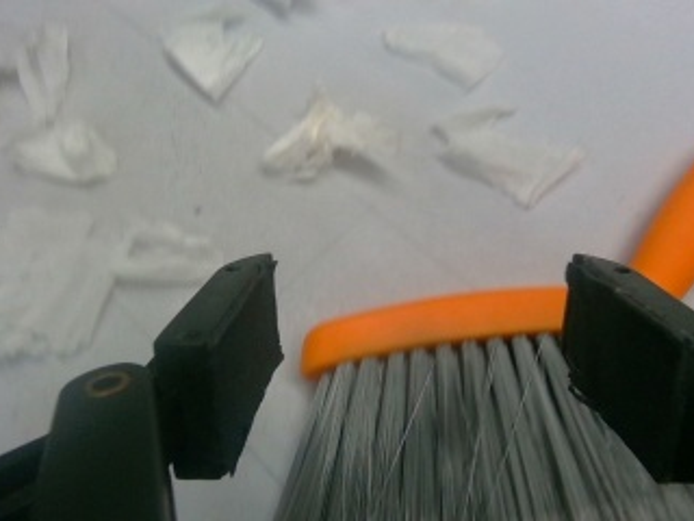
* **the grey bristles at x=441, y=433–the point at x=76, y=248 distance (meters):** 0.147
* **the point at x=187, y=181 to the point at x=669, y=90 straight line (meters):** 0.221
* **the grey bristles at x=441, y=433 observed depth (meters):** 0.136
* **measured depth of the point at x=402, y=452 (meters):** 0.137
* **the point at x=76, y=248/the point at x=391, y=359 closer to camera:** point at x=391, y=359
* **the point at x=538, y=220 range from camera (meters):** 0.181
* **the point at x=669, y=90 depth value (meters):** 0.209
